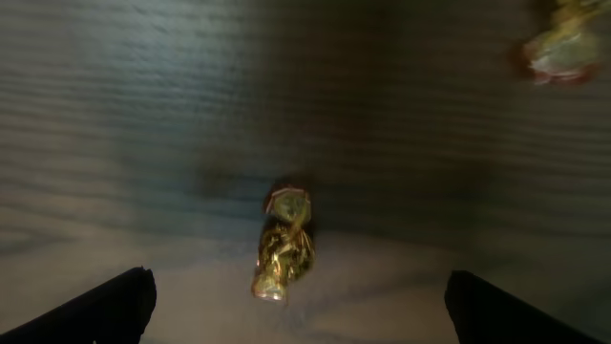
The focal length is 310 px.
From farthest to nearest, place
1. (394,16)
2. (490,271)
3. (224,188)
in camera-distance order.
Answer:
(490,271) > (224,188) > (394,16)

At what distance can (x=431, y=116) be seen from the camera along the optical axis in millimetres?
111

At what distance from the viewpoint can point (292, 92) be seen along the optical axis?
0.347ft

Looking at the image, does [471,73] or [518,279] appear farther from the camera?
[518,279]

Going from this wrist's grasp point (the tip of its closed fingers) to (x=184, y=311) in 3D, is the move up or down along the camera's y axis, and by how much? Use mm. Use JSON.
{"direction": "down", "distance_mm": 32}

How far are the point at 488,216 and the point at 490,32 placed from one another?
0.07 metres

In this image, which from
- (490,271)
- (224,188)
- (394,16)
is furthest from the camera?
(490,271)

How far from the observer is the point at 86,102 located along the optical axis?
0.342 feet

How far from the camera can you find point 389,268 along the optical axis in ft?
0.45

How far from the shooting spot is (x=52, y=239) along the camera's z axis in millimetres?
125

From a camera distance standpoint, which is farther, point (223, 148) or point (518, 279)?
point (518, 279)

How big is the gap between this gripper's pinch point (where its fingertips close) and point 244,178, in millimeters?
41

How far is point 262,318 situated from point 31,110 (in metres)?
0.12

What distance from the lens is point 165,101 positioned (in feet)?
0.35

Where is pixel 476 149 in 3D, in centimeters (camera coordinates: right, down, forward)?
(6.5, -1.0, 11.7)

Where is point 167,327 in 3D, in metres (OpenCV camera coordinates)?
(-0.064, 0.072, 0.147)

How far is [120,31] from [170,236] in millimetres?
76

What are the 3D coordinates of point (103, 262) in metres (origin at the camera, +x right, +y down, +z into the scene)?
(-0.084, 0.037, 0.130)

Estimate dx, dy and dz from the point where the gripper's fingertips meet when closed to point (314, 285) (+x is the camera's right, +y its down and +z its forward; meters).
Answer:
(0.005, 0.019, 0.040)

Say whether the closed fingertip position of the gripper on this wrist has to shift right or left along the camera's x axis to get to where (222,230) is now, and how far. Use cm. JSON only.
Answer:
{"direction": "left", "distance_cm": 3.3}

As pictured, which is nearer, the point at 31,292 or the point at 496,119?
the point at 496,119

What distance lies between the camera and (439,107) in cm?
11.0

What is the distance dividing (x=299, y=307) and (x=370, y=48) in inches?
4.48

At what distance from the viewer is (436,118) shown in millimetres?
111

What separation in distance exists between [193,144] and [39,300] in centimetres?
10.5

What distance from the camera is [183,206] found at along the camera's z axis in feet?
0.40

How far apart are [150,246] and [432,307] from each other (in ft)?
0.43
